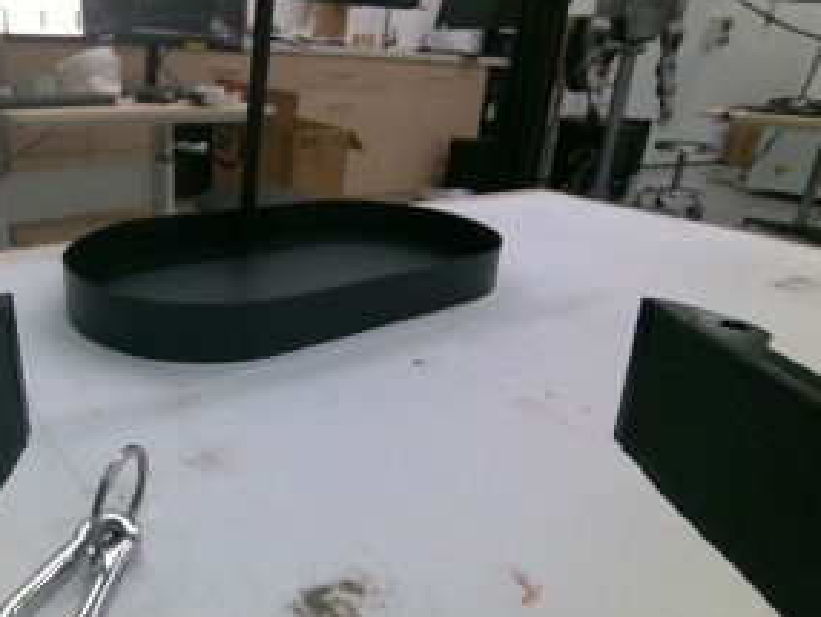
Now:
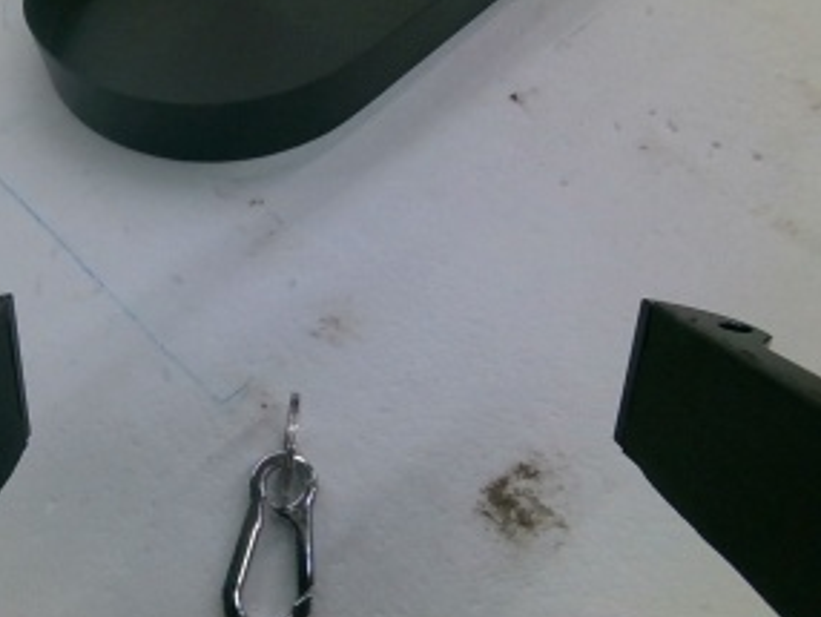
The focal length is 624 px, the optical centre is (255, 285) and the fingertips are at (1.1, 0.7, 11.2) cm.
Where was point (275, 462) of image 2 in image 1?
[106, 525]
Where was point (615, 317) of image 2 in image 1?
[470, 494]
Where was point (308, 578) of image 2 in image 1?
out of view
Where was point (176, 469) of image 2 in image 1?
[19, 525]
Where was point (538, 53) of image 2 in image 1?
[444, 343]
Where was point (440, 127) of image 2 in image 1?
[351, 369]
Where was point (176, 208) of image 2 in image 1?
[118, 379]
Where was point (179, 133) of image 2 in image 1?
[141, 330]
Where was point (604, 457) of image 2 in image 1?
[435, 591]
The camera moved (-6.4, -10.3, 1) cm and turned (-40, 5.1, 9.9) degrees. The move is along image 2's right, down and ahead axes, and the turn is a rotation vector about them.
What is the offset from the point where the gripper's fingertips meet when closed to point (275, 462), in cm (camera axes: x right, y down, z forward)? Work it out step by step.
In image 1: (106, 525)
Lens distortion: small
Corrected for the turn = (106, 525) rotated by (40, -5.1, -9.9) degrees = (54, 101)
Shift in y = 101 − 462 = -361 px
Pixels from centre = 101 − 285 = -184 px
Depth = (focal length × move down − pixels from centre × move ahead) ÷ shift = (624 × (-10.3) − (-184) × 1) ÷ (-361) = (-6427.2 − (-184)) ÷ (-361) = -6243.2 ÷ (-361) = 17.3 cm
Right of the camera = (x − centre x) × depth ÷ focal length = (275 − 255) × 17.3 ÷ 624 = 0.6 cm
Down from the camera = (y − centre y) × depth ÷ focal length = (462 − 285) × 17.3 ÷ 624 = 4.9 cm
Offset = (right, down, depth) − fingertips = (0.6, 4.9, 17.3) − (1.1, 0.7, 11.2) = (-0.5, 4.2, 6.1) cm
Between the fingers? no
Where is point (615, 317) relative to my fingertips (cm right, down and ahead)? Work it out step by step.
In image 1: (470, 494)
Lens distortion: small
Corrected for the turn = (470, 494) rotated by (40, -5.1, -9.9) degrees = (408, 4)
Shift in y = 4 − 317 = -313 px
Pixels from centre = 4 − 285 = -281 px
Depth = (focal length × move down − pixels from centre × move ahead) ÷ shift = (624 × (-10.3) − (-281) × 1) ÷ (-313) = (-6427.2 − (-281)) ÷ (-313) = -6146.2 ÷ (-313) = 19.6 cm
Right of the camera = (x − centre x) × depth ÷ focal length = (615 − 255) × 19.6 ÷ 624 = 11.3 cm
Down from the camera = (y − centre y) × depth ÷ focal length = (317 − 285) × 19.6 ÷ 624 = 1.0 cm
Offset = (right, down, depth) − fingertips = (11.3, 1.0, 19.6) − (1.1, 0.7, 11.2) = (10.2, 0.3, 8.4) cm
Between the fingers? no
